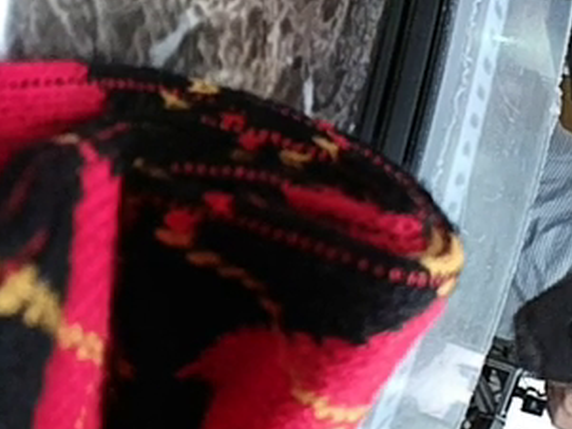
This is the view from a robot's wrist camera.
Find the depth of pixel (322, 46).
I'd say 11.6cm.
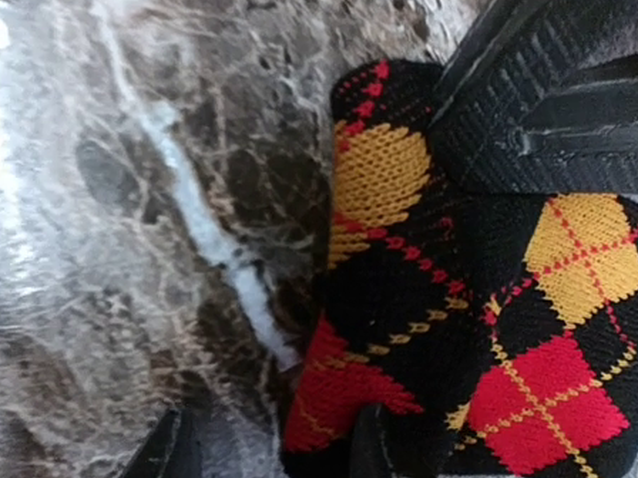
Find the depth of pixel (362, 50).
I'd say 8.8cm.
